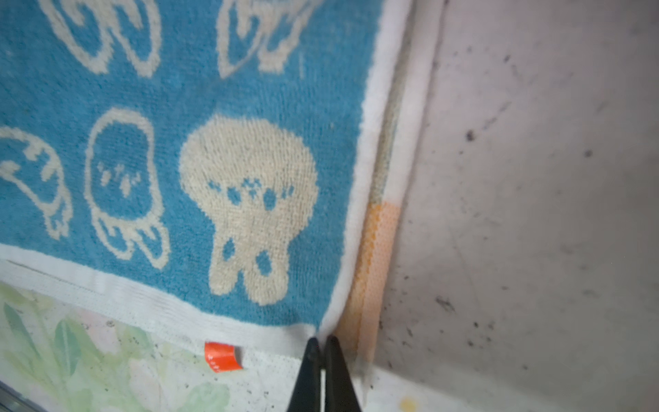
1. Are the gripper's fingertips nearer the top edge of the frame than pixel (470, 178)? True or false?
false
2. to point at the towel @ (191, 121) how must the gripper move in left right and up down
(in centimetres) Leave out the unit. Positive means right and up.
-4.7, +7.9
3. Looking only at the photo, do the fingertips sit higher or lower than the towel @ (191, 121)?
lower
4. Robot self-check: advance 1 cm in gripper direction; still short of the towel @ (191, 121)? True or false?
true
